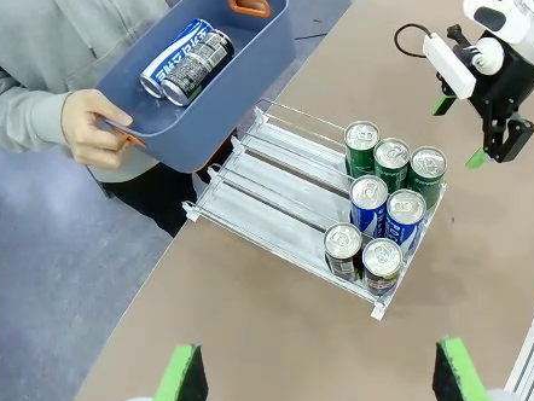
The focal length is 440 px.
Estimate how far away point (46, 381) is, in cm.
149.7
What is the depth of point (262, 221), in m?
0.726
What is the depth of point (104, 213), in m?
1.824
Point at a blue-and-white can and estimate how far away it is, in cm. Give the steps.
Location: (406, 208)
Edge pixels: (386, 215), (420, 225)
Span in pixels = √((420 - 386)² + (225 - 215)²) = 35 px
Physical span ≈ 4.6 cm
Distance from the camera = focal length × physical span / span in pixels = 440 × 4.6 / 35 = 57.8 cm
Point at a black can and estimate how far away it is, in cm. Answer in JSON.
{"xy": [210, 54], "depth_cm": 57.1}
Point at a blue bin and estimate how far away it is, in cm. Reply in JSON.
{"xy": [180, 135], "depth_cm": 49.4}
